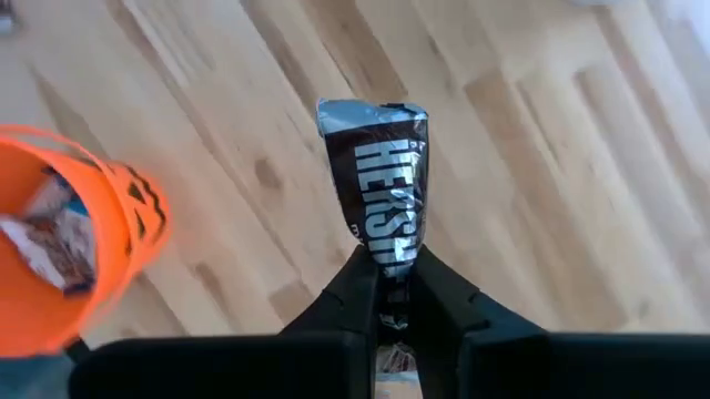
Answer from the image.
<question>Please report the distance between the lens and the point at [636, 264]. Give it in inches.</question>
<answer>The camera is separated from the point at [636, 264] by 13.9 inches.</answer>
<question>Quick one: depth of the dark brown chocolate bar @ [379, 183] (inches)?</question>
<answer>The photo places the dark brown chocolate bar @ [379, 183] at a depth of 3.5 inches.</answer>
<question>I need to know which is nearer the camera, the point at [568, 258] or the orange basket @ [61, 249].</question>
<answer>Between the point at [568, 258] and the orange basket @ [61, 249], the lens is nearest to the orange basket @ [61, 249].</answer>
